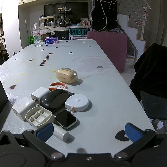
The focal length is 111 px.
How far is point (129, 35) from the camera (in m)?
1.77
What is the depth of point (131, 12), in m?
1.50
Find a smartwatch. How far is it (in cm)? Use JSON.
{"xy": [65, 119], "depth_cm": 22.0}
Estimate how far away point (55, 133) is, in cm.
19.0
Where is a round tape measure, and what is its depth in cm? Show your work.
Location: (77, 104)
Edge pixels: (65, 103), (88, 103)
Span in the image = 88 - 65 = 23 px
Real span ≈ 5.6 cm
Depth = focal length · real span / span in the image = 111 · 5.6 / 23 = 27.0 cm
